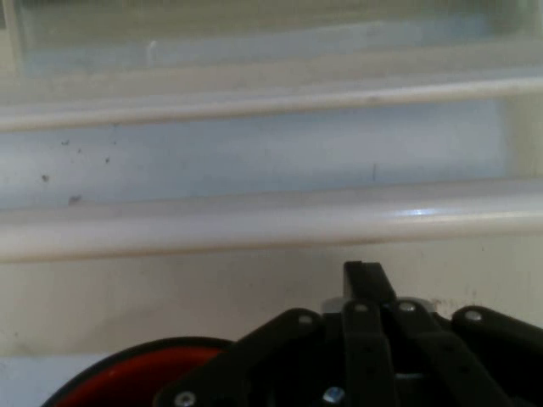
**Question:** is the point at <34, 378> more distant from the lens than the point at <253, 29>
1: No 2: Yes
**Answer:** 1

**Question:** is the point at <407, 125> more distant from the lens than the point at <88, 37>
1: No 2: Yes
**Answer:** 1

**Question:** is the point at <184, 181> more distant from the lens than the point at <19, 225>
1: No 2: Yes
**Answer:** 2

**Question:** So how far away from us is the point at <251, 154> in this picture?
1: 0.090 meters 2: 0.170 meters 3: 0.324 meters 4: 0.047 meters
**Answer:** 3

